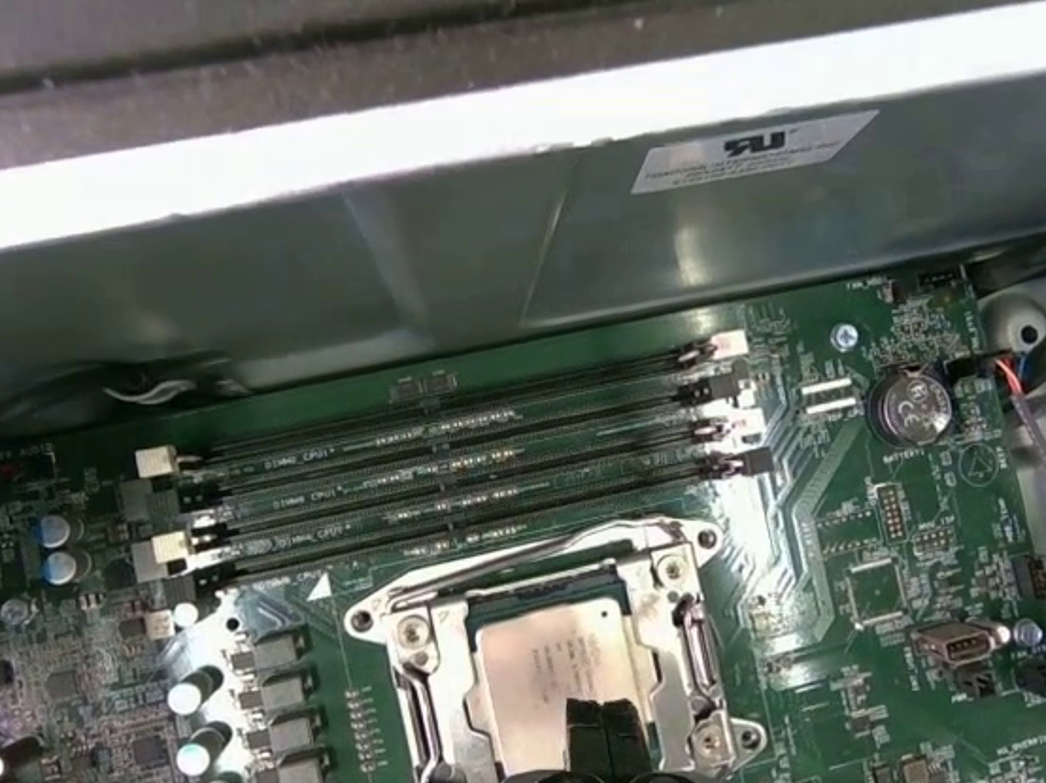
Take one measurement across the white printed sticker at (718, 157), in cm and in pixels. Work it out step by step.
Physical size ≈ 3.1 cm
Opposite edges: (641, 171), (858, 133)
Size in pixels = √((858 - 641)² + (171 - 133)²) = 220 px
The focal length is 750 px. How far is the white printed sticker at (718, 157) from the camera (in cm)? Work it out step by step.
Depth = focal length × physical size / size in pixels = 750 × 3.1 / 220 = 10.6 cm
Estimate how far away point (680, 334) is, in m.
0.206
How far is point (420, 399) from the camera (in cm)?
19.8
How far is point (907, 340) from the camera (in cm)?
21.5
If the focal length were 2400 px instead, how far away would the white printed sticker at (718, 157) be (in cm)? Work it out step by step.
Depth = focal length × physical size / size in pixels = 2400 × 3.1 / 220 = 33.8 cm
